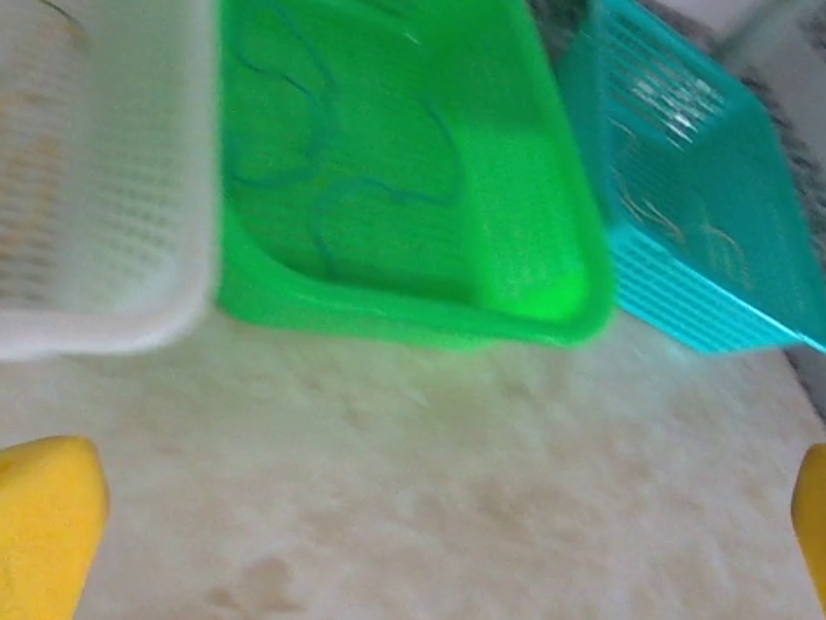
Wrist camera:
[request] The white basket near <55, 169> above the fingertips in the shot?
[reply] yes
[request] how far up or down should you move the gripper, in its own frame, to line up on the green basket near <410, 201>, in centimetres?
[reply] down: 13.6
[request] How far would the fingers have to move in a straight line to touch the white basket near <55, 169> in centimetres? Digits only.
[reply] 34.3
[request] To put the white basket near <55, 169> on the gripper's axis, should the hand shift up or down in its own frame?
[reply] down
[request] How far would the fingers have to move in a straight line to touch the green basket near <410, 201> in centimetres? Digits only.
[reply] 41.7
